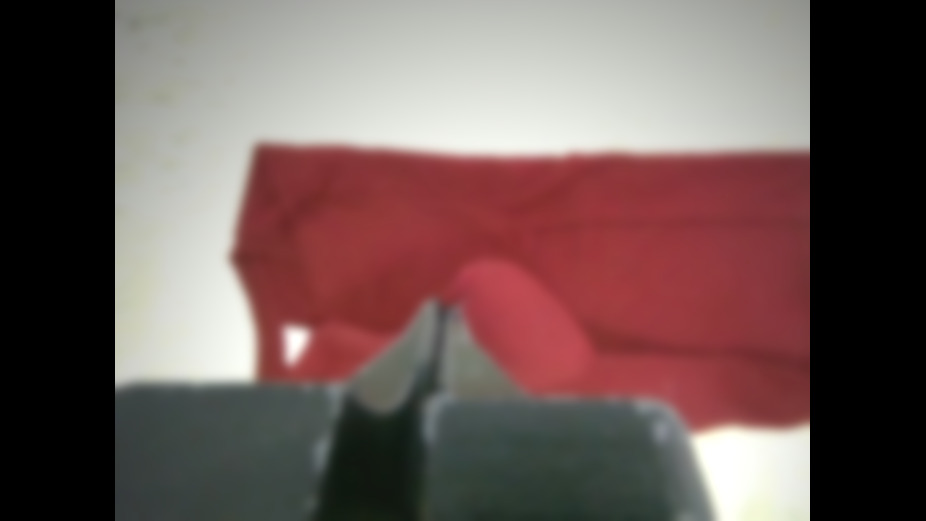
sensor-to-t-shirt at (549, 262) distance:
41.8 cm
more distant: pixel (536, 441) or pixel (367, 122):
Pixel (367, 122)
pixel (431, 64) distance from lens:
41.3 cm
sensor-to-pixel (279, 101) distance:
37.8 cm
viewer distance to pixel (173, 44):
36.3 cm
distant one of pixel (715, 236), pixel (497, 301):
Pixel (715, 236)
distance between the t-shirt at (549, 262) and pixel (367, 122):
21.9 cm
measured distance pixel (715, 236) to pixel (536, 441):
51.7 cm
